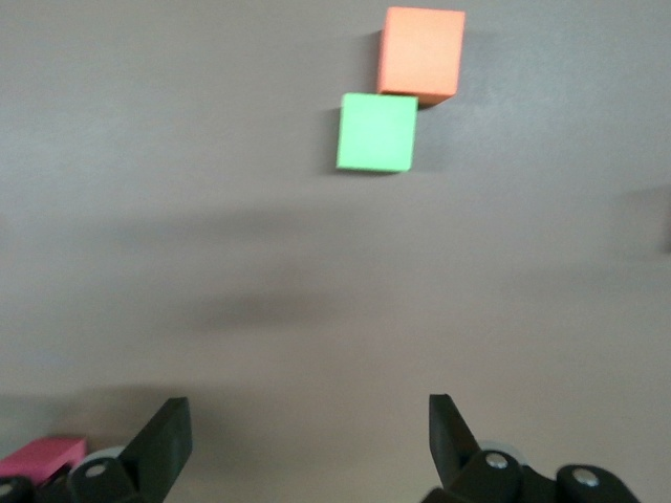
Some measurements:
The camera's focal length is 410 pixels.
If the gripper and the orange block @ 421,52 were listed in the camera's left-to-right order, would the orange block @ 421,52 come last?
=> yes
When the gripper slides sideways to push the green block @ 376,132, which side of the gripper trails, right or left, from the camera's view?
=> left
